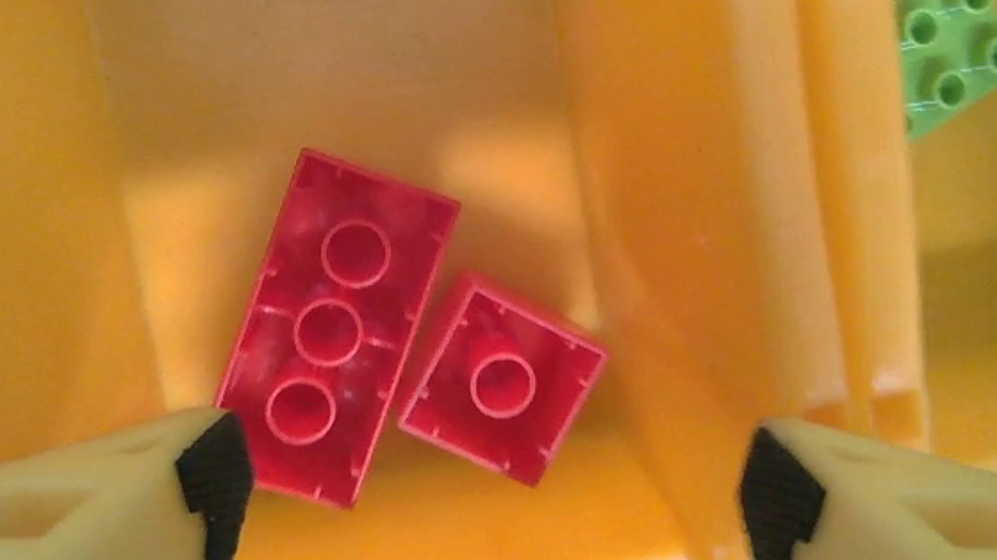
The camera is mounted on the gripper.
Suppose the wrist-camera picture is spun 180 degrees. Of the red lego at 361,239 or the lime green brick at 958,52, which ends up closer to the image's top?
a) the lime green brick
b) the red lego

b

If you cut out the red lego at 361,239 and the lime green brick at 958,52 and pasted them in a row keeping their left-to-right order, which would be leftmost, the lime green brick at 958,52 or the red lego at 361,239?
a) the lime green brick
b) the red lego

b

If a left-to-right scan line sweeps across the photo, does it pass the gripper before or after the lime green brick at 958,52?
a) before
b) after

a

